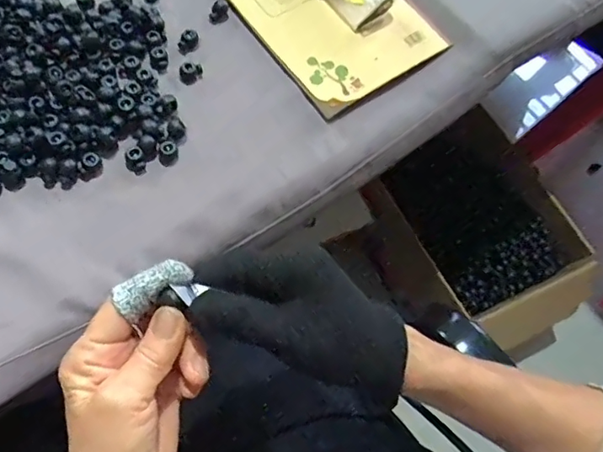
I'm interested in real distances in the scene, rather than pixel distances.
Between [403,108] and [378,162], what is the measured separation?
5.6 cm

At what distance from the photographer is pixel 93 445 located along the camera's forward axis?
0.776ft

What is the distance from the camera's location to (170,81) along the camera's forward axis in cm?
42.4

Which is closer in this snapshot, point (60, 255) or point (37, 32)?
point (60, 255)

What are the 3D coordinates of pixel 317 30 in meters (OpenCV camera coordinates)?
(0.013, -0.176, 0.463)

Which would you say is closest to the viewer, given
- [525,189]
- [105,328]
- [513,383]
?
[105,328]

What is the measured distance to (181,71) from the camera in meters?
0.421

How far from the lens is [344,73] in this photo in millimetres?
448

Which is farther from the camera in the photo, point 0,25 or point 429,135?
point 429,135

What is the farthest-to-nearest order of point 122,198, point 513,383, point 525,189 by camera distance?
point 525,189 → point 122,198 → point 513,383

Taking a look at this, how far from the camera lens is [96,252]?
0.360 meters

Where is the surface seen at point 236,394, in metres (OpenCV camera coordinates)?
(-0.058, 0.143, 0.446)

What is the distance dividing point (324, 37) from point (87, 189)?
0.246 m

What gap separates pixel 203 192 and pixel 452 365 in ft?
0.676

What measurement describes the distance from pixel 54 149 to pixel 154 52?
4.94 inches

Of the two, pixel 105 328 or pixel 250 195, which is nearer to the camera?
pixel 105 328

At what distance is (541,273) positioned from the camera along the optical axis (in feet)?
2.871

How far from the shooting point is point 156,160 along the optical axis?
1.285ft

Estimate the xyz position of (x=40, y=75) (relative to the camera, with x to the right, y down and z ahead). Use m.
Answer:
(-0.209, -0.121, 0.386)

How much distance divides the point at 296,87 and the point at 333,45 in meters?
0.054

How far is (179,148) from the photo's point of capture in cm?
40.1

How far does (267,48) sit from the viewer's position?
0.454 metres
